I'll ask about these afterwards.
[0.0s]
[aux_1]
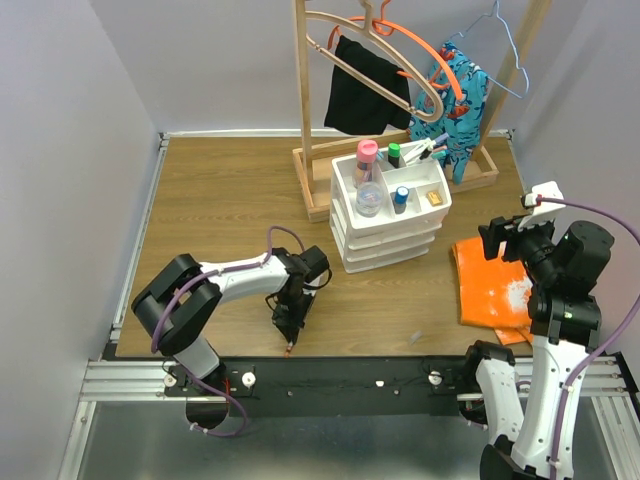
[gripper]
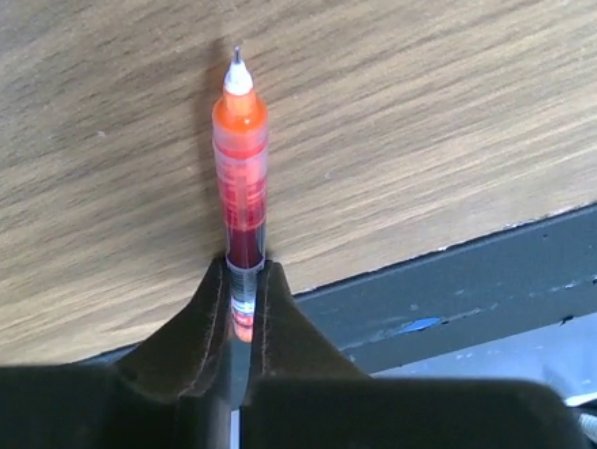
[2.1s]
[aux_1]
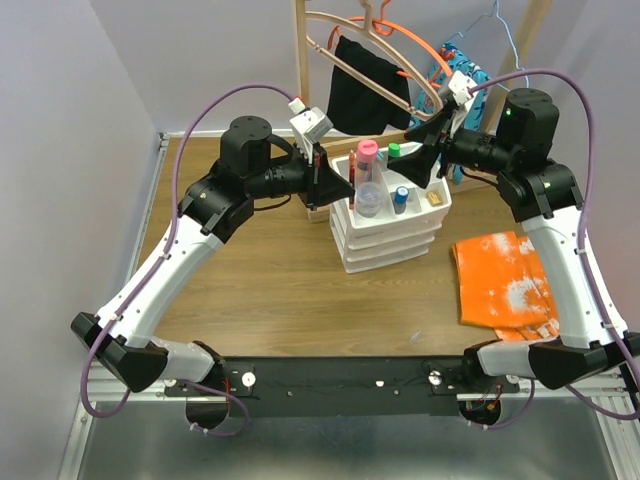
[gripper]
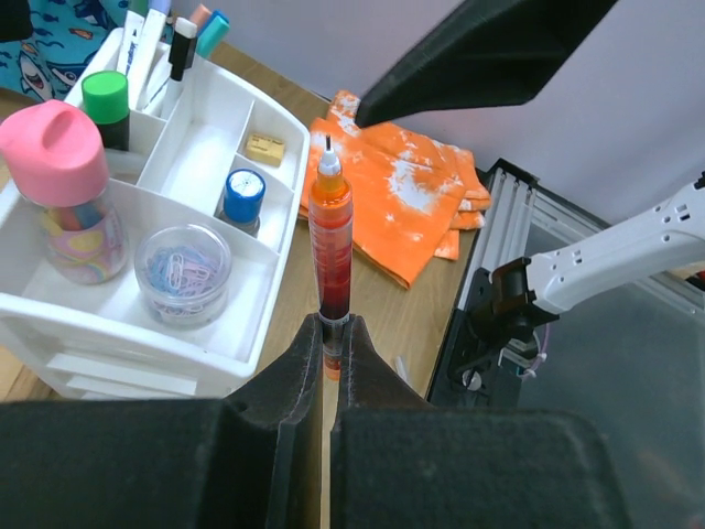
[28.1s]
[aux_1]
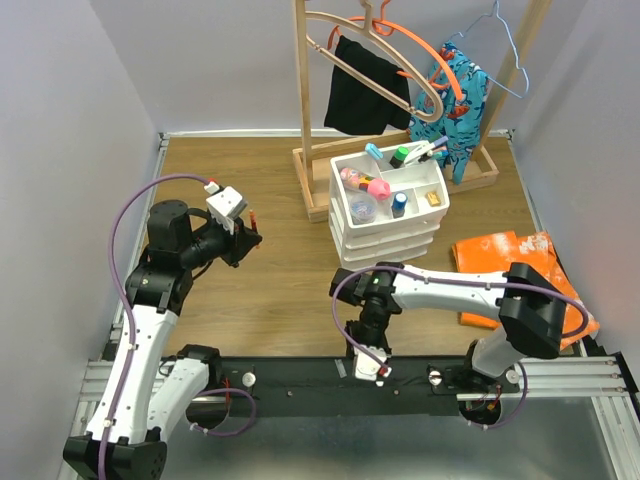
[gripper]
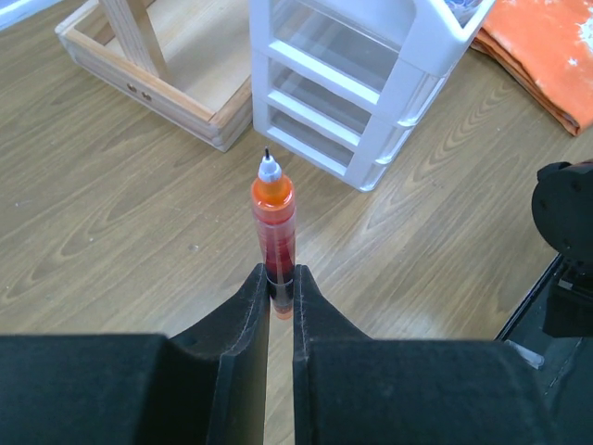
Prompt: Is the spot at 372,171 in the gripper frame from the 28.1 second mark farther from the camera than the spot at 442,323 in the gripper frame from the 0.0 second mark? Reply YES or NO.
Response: YES

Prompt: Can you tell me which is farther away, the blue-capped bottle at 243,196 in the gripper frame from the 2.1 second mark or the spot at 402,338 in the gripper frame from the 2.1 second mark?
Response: spot at 402,338 in the gripper frame from the 2.1 second mark

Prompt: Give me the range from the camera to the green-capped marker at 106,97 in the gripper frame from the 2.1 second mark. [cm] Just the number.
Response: 25.4

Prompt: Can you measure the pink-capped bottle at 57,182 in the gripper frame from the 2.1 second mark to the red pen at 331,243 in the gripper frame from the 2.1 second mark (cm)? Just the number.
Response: 17.7

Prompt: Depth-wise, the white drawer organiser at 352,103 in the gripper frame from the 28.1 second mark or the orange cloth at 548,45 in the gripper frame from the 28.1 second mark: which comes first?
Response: white drawer organiser

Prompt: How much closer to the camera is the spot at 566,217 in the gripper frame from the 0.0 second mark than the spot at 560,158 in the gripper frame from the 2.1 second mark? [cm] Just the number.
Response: 62.7

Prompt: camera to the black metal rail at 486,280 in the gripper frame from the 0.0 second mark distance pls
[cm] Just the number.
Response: 20.7

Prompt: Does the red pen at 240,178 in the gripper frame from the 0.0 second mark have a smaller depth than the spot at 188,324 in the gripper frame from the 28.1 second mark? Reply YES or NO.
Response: YES

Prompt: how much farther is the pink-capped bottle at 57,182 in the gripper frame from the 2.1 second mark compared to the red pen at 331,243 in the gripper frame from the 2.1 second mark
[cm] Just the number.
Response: 10.6

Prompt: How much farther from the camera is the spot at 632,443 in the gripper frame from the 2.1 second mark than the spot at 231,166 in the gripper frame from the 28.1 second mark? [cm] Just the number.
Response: 21.3

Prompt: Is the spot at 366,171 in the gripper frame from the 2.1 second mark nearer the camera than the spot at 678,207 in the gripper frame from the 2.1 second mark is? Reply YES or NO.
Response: NO

